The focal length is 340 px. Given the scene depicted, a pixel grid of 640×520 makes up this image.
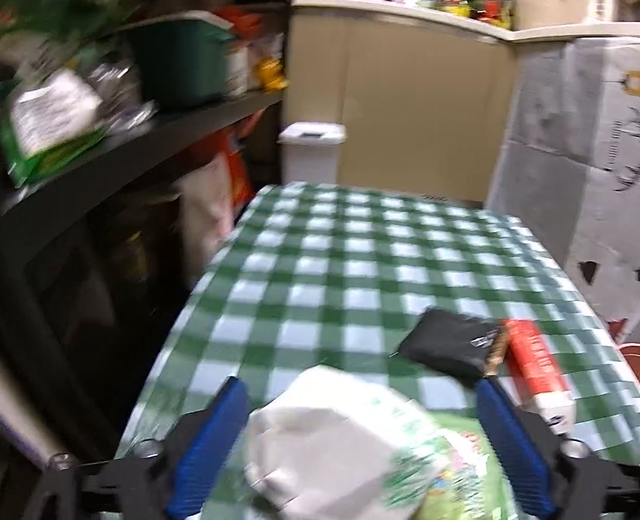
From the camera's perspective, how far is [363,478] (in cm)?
13.3

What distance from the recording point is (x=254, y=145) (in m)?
1.180

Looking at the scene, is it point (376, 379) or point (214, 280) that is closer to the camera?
point (376, 379)

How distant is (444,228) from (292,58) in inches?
36.33

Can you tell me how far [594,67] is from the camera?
52.5 centimetres

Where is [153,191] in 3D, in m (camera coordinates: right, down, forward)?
(-0.294, -0.124, 0.545)

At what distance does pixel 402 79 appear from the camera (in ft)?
3.604

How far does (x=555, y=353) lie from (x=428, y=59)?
3.745 feet

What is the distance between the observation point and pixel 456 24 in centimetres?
95.2

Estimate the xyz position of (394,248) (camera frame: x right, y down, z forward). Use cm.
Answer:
(9.6, -1.6, 44.2)

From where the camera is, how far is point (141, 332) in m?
0.548

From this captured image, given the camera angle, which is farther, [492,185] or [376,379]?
[492,185]

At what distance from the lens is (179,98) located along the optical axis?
1.542 ft

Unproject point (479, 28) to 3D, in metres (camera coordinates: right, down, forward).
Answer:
(0.545, -0.875, 0.947)

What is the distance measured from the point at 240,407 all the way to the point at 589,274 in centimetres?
80.7

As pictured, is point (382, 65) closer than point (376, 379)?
No

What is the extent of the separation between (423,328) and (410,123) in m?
1.080

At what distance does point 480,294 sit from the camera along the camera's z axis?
361mm

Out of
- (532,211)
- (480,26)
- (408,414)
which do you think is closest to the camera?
(408,414)

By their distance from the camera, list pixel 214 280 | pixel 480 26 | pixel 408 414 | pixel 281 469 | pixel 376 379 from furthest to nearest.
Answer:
pixel 480 26 → pixel 214 280 → pixel 376 379 → pixel 408 414 → pixel 281 469

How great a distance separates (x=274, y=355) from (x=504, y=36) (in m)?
1.348

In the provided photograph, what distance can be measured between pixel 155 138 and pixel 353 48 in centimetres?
99.4

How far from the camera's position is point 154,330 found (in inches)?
22.75
